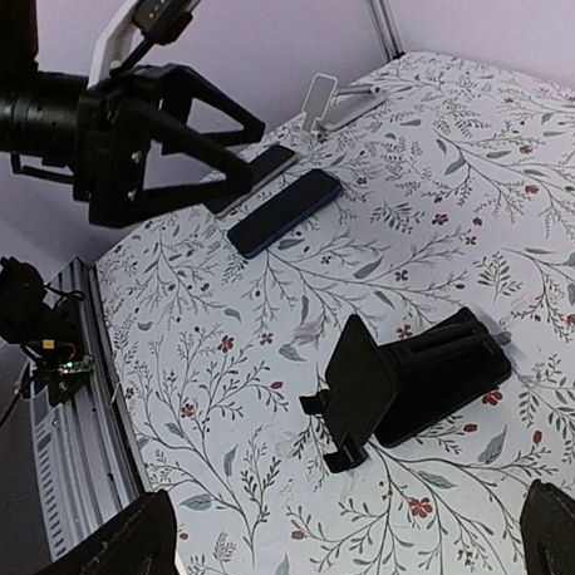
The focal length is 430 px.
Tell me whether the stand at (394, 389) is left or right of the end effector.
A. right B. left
A.
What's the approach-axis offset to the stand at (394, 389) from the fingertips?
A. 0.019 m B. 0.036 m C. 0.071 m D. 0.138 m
D.
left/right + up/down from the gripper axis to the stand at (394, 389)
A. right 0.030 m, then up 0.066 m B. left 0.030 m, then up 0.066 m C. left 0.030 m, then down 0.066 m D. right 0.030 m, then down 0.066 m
D.
